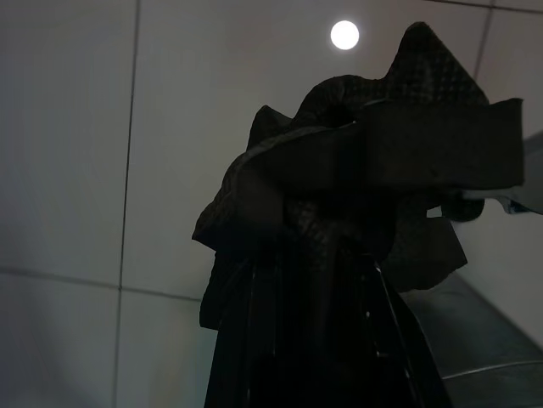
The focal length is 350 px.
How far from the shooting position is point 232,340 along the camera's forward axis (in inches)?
3.00

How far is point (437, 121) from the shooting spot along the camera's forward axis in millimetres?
81

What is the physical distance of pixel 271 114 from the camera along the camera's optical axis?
0.14 meters

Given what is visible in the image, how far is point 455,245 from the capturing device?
0.379 ft

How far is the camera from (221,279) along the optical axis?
12.5 centimetres

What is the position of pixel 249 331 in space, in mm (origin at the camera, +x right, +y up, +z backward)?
(-6, -28, -75)

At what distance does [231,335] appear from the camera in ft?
0.25

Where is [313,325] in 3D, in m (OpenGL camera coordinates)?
(0.009, -0.034, -0.096)

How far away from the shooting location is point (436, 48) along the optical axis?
0.310ft

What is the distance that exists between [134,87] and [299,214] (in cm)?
59.7

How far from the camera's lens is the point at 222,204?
0.10 meters

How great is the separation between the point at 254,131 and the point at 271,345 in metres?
0.09

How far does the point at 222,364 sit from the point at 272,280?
2.4 centimetres

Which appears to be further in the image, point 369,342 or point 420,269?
point 420,269

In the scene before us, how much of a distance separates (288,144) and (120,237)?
633mm

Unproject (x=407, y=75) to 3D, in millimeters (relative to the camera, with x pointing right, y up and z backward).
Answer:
(35, 35, -96)

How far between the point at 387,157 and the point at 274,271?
0.04 meters

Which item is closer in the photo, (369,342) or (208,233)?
(369,342)

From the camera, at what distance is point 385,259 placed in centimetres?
10.3
